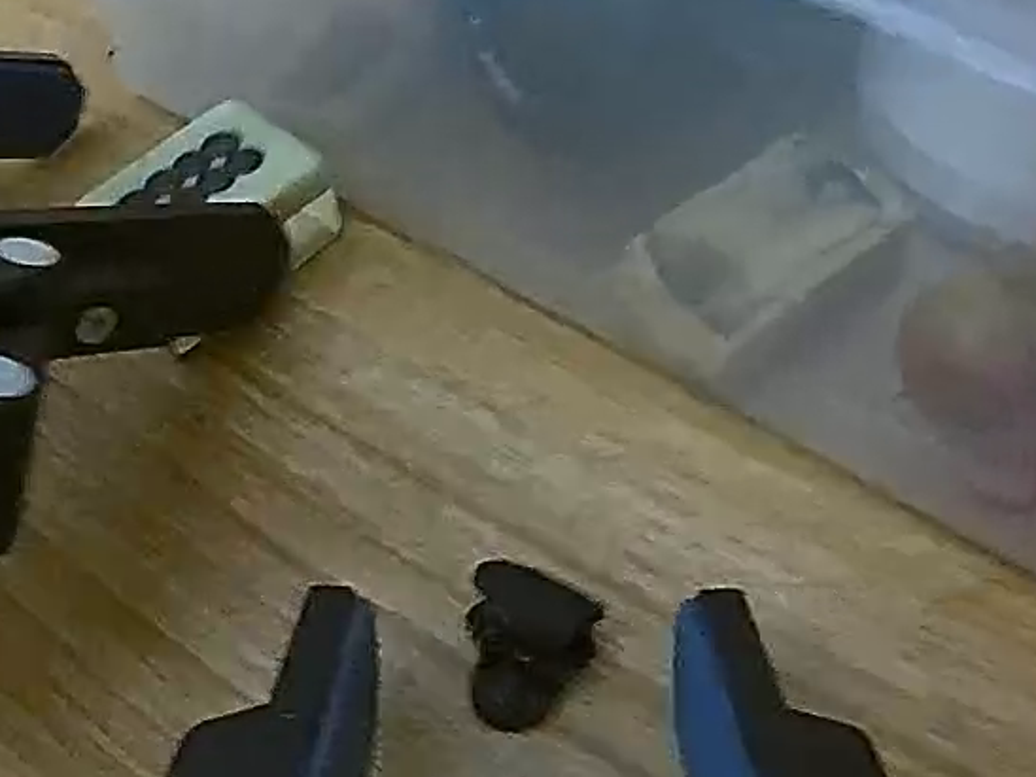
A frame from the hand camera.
What is the position of the small black clip expressed in the camera frame? Axes: x right, y up, z forward. Answer in m. Answer: (0.001, -0.035, 0.133)
